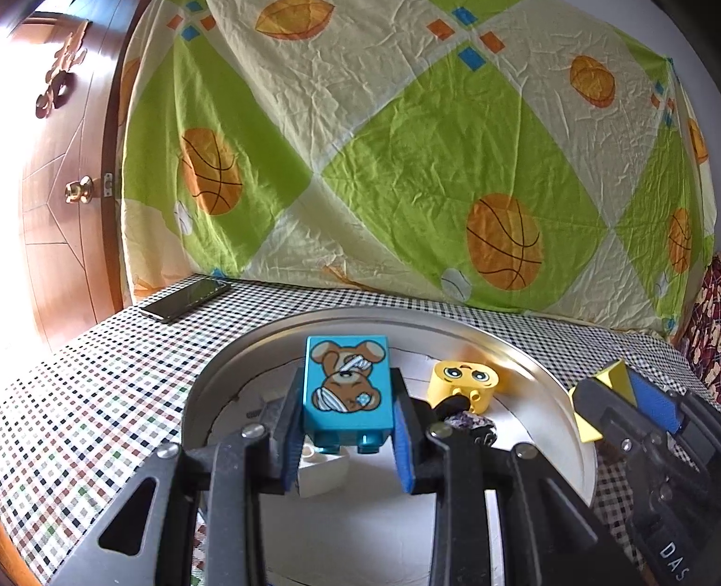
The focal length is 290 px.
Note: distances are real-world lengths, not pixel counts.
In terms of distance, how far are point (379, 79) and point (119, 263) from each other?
0.652 meters

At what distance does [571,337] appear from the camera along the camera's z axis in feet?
1.369

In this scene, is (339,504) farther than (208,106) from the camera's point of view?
No

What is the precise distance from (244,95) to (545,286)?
2.071 feet

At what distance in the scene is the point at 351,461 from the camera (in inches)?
7.05

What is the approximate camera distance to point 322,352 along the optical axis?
107 millimetres

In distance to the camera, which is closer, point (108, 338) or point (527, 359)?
point (527, 359)

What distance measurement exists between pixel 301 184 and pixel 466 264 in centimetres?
30.2

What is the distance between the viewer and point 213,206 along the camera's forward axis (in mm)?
435

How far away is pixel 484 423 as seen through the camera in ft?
0.591

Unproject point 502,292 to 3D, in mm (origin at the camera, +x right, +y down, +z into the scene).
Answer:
(253, -3, 467)

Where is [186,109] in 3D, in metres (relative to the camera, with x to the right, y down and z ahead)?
(-0.308, -0.339, 0.370)

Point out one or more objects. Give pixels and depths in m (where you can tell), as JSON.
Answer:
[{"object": "wooden door", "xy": [65, 171]}, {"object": "teal toy brick", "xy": [347, 382], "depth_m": 0.099}, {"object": "basketball-print sheet", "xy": [402, 148], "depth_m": 0.394}, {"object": "white brick", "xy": [320, 471], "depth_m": 0.140}, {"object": "round metal tray", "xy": [543, 373], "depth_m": 0.194}, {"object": "phone", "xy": [187, 299], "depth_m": 0.393}]

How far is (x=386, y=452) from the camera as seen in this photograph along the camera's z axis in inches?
7.44

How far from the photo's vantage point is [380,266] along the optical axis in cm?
48.9

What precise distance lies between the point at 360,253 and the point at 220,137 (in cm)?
32.4

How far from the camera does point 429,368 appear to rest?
0.285m

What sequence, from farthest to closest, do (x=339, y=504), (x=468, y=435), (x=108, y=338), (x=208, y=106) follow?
(x=208, y=106)
(x=108, y=338)
(x=339, y=504)
(x=468, y=435)
